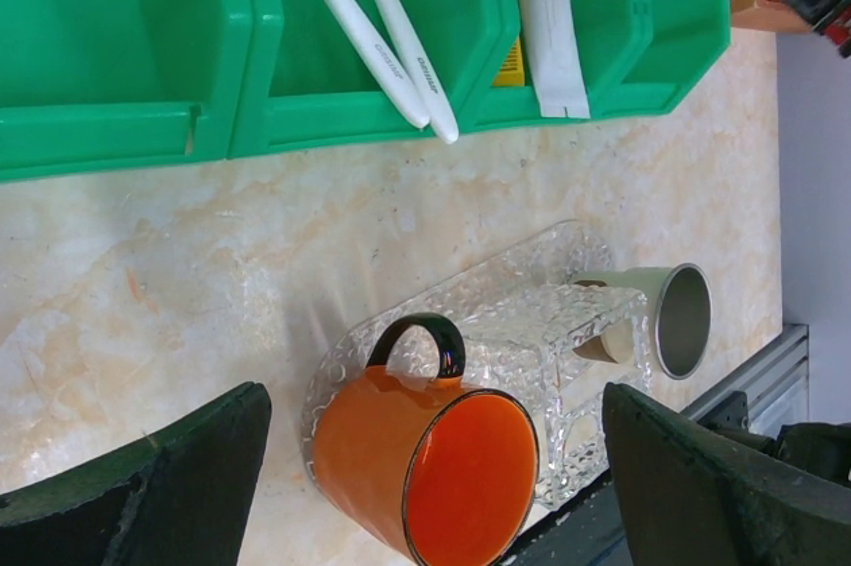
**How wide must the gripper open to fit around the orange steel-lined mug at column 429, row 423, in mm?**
110mm.

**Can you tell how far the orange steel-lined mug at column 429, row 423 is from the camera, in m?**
0.247m.

